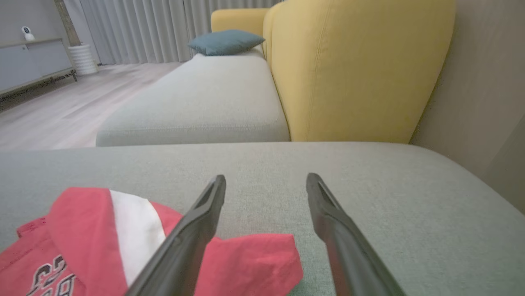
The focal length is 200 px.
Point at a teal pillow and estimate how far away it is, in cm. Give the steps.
Pixel: (228, 42)
Edge pixels: (193, 48), (261, 37)
Size in the image = sqrt((261 - 193)^2 + (48 - 37)^2) = 69 px
Physical size ≈ 53.7 cm
Depth = focal length * physical size / size in the image = 200 * 53.7 / 69 = 155.7 cm
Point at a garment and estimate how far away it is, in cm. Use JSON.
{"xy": [81, 253], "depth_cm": 14.3}
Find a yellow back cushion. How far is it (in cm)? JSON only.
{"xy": [358, 49], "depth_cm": 39.3}
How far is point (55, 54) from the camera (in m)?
2.13
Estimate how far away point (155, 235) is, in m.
0.16
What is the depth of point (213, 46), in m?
1.41
